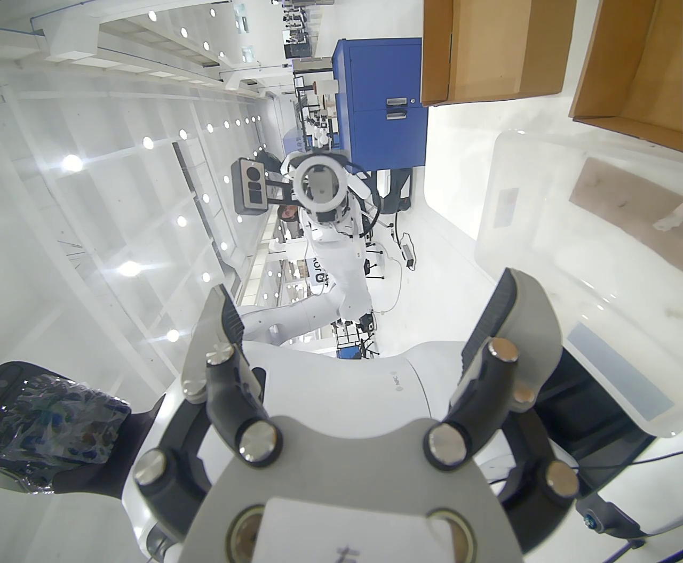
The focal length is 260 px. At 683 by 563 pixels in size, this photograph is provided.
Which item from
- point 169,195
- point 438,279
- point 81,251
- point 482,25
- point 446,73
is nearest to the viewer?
point 482,25

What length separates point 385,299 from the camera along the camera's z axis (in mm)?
3528

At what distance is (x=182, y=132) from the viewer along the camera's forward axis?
4.610 m

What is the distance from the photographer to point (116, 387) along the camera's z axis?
3095 mm

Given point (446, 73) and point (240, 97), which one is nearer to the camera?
point (446, 73)

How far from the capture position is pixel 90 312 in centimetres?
286.0

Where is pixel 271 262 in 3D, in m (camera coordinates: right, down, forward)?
(-1.787, -0.142, 5.973)

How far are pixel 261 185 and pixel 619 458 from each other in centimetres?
103.6

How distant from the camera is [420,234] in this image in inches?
91.75

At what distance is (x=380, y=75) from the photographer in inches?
46.30

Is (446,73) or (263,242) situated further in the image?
(263,242)

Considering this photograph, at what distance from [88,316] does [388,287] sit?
372.4 cm

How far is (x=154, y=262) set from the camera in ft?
12.869

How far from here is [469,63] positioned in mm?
484

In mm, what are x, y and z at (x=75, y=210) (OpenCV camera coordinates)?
(-3257, -674, 2782)

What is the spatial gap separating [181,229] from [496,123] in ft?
17.381

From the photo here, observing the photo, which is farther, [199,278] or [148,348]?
[199,278]

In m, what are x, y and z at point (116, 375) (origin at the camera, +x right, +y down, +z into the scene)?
(-3.063, 1.423, 3.129)

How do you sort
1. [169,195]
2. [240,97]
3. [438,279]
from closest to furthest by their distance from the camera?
[438,279]
[169,195]
[240,97]

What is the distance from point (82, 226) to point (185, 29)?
385.4 cm

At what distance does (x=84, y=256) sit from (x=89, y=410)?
3.823 m

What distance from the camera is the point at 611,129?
0.217m

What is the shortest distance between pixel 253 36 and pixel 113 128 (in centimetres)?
362.0
